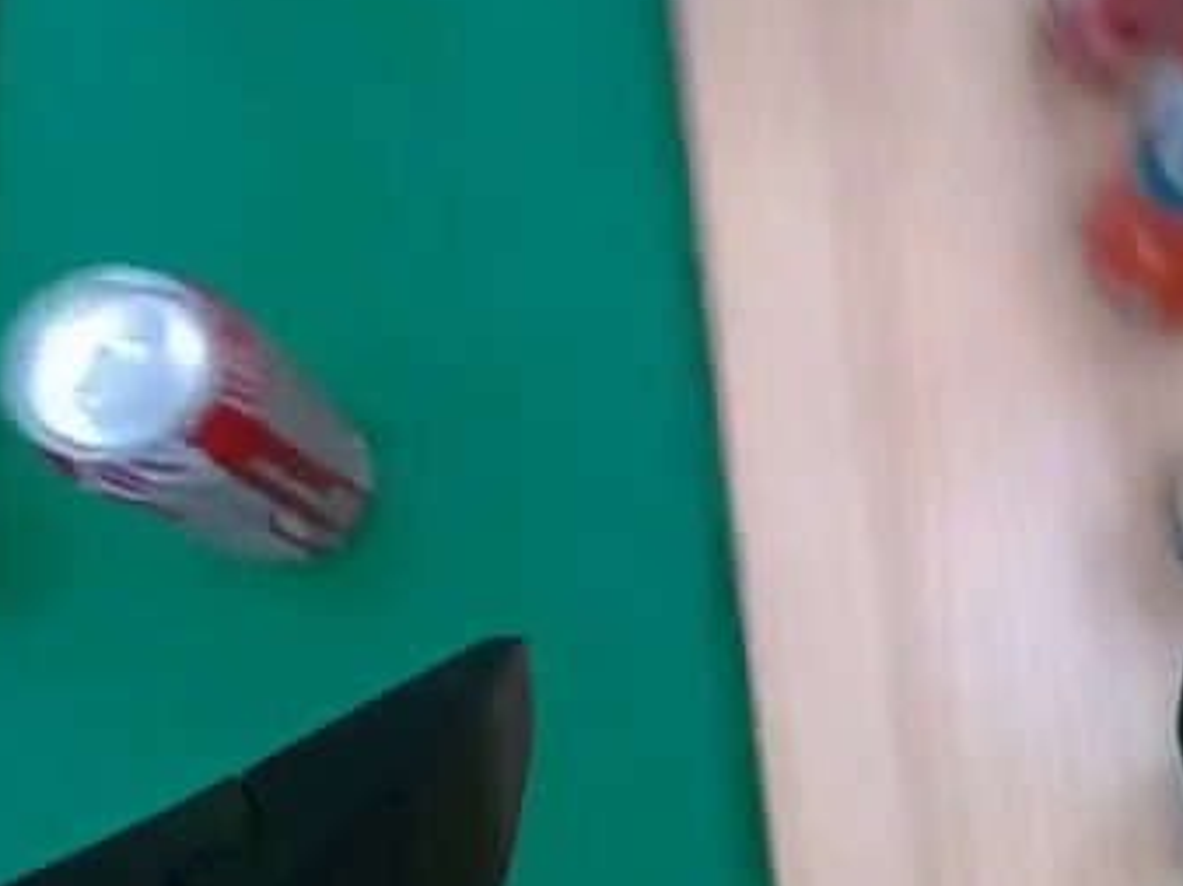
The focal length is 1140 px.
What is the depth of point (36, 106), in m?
0.45
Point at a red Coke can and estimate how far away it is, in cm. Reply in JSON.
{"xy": [173, 414], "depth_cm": 29.2}
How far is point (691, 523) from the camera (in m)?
0.41
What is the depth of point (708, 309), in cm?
39.1
